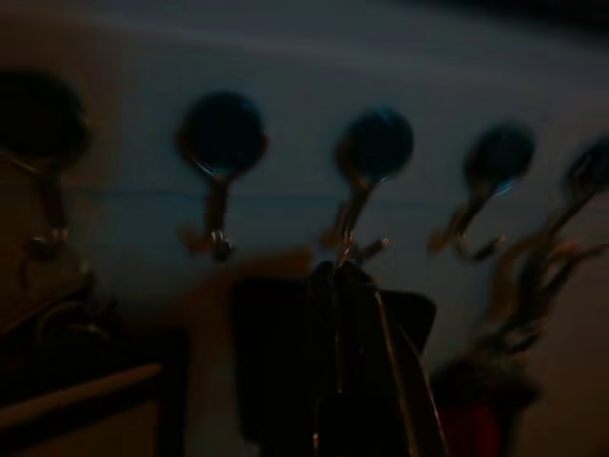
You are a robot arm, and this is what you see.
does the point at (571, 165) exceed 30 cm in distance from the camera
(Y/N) N
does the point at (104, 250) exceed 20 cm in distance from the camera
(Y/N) N
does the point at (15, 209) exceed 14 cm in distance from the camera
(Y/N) N
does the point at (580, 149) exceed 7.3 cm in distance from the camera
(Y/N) Y
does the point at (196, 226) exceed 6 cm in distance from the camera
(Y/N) Y
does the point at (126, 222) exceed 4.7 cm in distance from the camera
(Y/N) Y
